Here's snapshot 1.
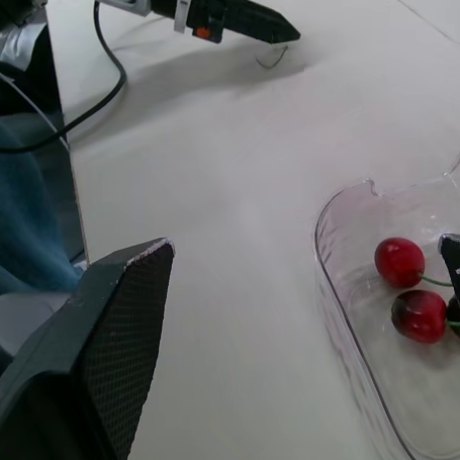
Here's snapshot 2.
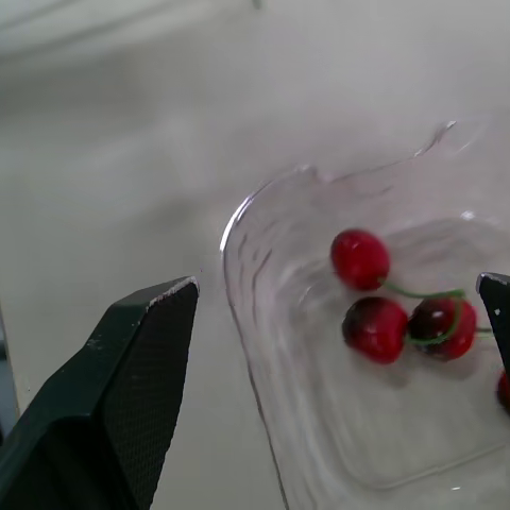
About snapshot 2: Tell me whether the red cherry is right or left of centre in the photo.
Right.

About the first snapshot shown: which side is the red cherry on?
Right.

